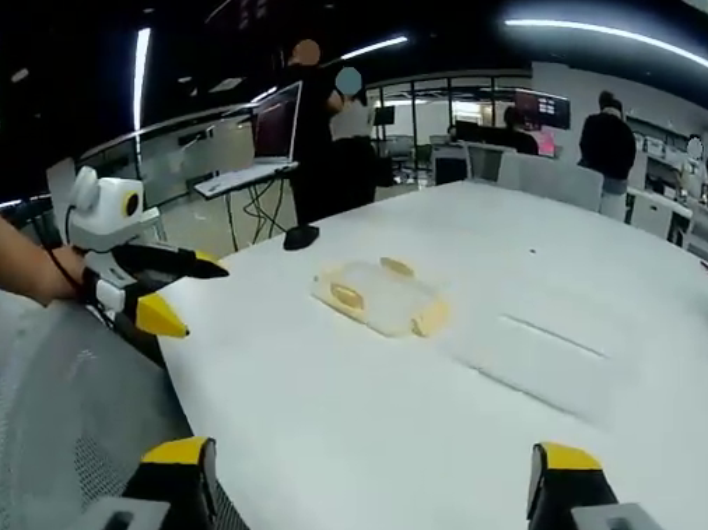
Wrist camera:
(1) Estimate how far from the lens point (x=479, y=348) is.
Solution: about 282mm
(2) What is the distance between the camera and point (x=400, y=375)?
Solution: about 266mm
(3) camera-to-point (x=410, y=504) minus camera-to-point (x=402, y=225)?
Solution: about -509mm
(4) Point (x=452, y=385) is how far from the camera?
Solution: about 245mm
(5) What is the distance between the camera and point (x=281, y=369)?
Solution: about 289mm
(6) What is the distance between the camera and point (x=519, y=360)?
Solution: about 257mm
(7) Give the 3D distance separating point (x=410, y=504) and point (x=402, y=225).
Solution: about 572mm
